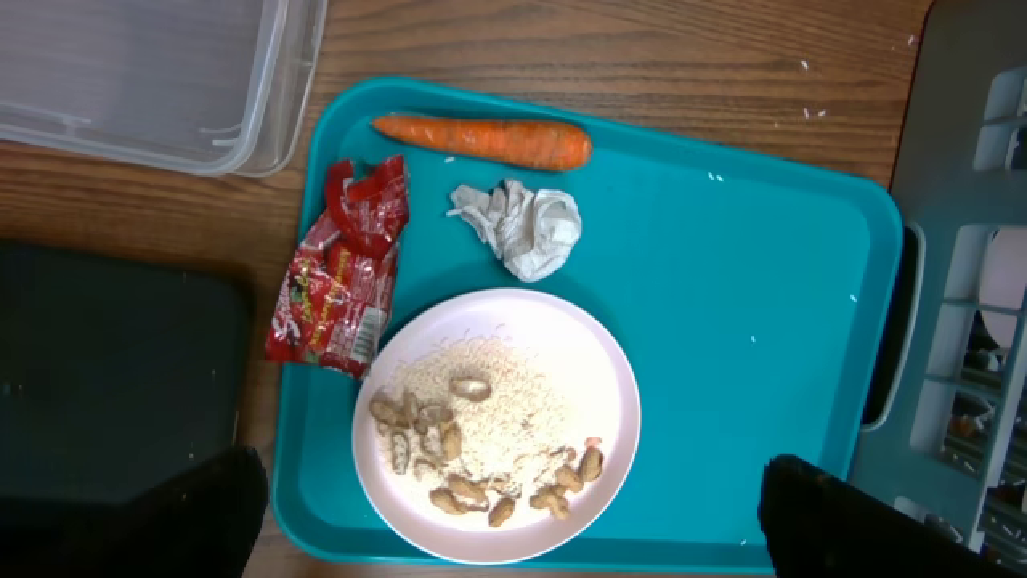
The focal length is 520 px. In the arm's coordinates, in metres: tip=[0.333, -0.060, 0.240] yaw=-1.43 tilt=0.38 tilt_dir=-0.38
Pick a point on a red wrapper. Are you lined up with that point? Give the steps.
Red wrapper: at (332, 310)
Going straight down, the gripper lands at: (436, 295)
Offset right in the image: about -0.061 m
Offset up in the image: about -0.005 m
Image right, in the arm's axes = (cos(yaw), sin(yaw)) = (cos(-1.43), sin(-1.43)) = (0.140, -0.990)
Image up, in the arm's axes = (-sin(yaw), cos(yaw)) = (0.990, 0.140)
Move = offset right * image right + offset up * image up = -0.061 * (0.140, -0.990) + (-0.005) * (0.990, 0.140) = (-0.013, 0.060) m
Goal = tip + move = (0.333, -0.060) + (-0.013, 0.060) = (0.320, 0.000) m
Length of the move = sqrt((-0.013)^2 + 0.060^2) = 0.061 m
Lined up (within 0.02 m)? 0.061 >= 0.02, so no
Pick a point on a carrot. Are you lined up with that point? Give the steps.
Carrot: at (548, 145)
Going straight down, the gripper lands at: (436, 295)
Offset right in the image: about 0.063 m
Offset up in the image: about 0.091 m
Image right, in the arm's axes = (cos(yaw), sin(yaw)) = (cos(-1.43), sin(-1.43)) = (0.140, -0.990)
Image up, in the arm's axes = (-sin(yaw), cos(yaw)) = (0.990, 0.140)
Move = offset right * image right + offset up * image up = 0.063 * (0.140, -0.990) + 0.091 * (0.990, 0.140) = (0.099, -0.050) m
Goal = tip + move = (0.333, -0.060) + (0.099, -0.050) = (0.432, -0.110) m
Length of the move = sqrt(0.099^2 + (-0.050)^2) = 0.111 m
Lined up (within 0.02 m)? 0.111 >= 0.02, so no
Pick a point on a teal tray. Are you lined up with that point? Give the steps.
Teal tray: at (729, 270)
Going straight down, the gripper lands at: (436, 295)
Offset right in the image: about 0.205 m
Offset up in the image: about 0.014 m
Image right, in the arm's axes = (cos(yaw), sin(yaw)) = (cos(-1.43), sin(-1.43)) = (0.140, -0.990)
Image up, in the arm's axes = (-sin(yaw), cos(yaw)) = (0.990, 0.140)
Move = offset right * image right + offset up * image up = 0.205 * (0.140, -0.990) + 0.014 * (0.990, 0.140) = (0.043, -0.201) m
Goal = tip + move = (0.333, -0.060) + (0.043, -0.201) = (0.376, -0.261) m
Length of the move = sqrt(0.043^2 + (-0.201)^2) = 0.206 m
Lined up (within 0.02 m)? 0.206 >= 0.02, so no
